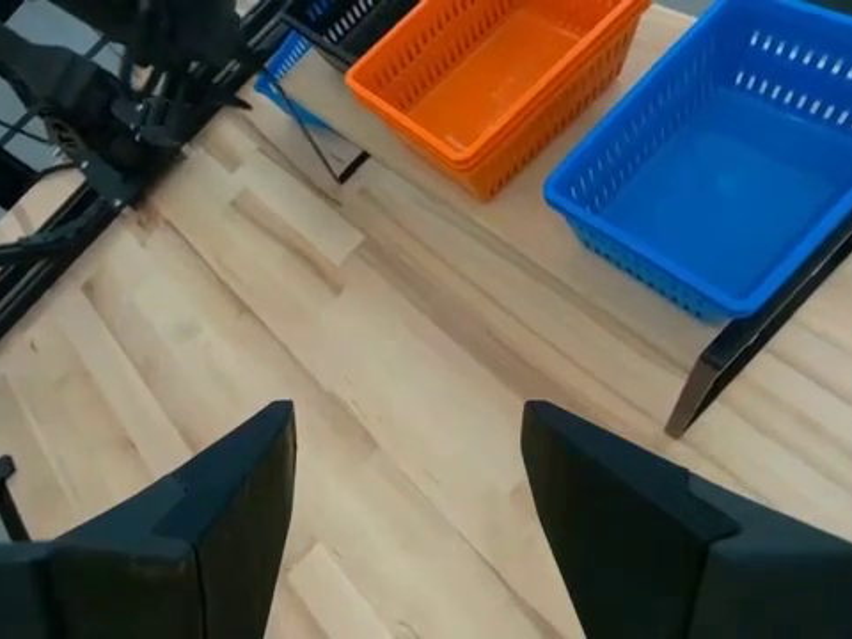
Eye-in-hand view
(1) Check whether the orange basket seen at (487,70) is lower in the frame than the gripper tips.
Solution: No.
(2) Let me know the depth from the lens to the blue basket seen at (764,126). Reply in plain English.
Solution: The blue basket seen at (764,126) has a depth from the camera of 324 millimetres.
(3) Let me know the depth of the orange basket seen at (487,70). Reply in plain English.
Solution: The orange basket seen at (487,70) has a depth from the camera of 400 millimetres.
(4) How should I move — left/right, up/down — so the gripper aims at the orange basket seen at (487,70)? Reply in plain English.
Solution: For a straight-on approach to the orange basket seen at (487,70), shift the end effector 75 millimetres right and 81 millimetres up.
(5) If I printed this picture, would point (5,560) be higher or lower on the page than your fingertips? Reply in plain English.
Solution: In the picture, point (5,560) appears lower than the fingertips.
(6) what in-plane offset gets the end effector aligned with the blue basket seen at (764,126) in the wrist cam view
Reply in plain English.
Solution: To aim the arm at the blue basket seen at (764,126), jog it 217 millimetres right and 47 millimetres up.
